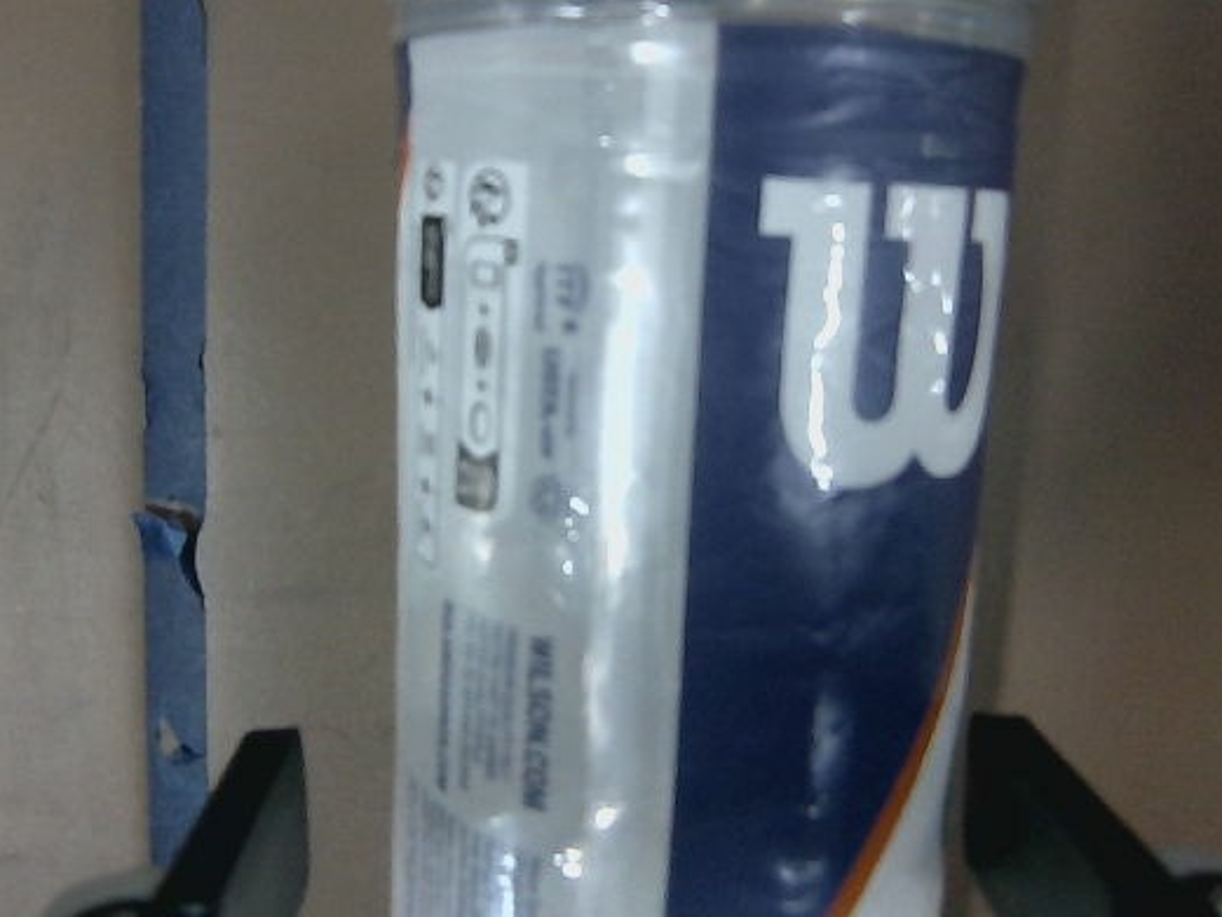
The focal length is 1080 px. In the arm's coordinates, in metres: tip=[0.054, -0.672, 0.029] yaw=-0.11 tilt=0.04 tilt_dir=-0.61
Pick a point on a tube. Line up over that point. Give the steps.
Tube: pixel (730, 498)
Going straight down, the gripper lands at: (611, 673)
Offset right in the image ~ 0.006 m
Offset up in the image ~ 0.050 m
Image right, in the arm's axes = (cos(yaw), sin(yaw)) = (cos(-0.11), sin(-0.11)) = (0.994, -0.110)
Image up, in the arm's axes = (-sin(yaw), cos(yaw)) = (0.110, 0.994)
Move = offset right * image right + offset up * image up = 0.006 * (0.994, -0.110) + 0.050 * (0.110, 0.994) = (0.011, 0.049) m
New position = tip + move = (0.054, -0.672) + (0.011, 0.049) = (0.065, -0.623) m
Length of the move = sqrt(0.011**2 + 0.049**2) = 0.050 m
Lined up to begin with (within 0.02 m)? 0.050 >= 0.02, so no
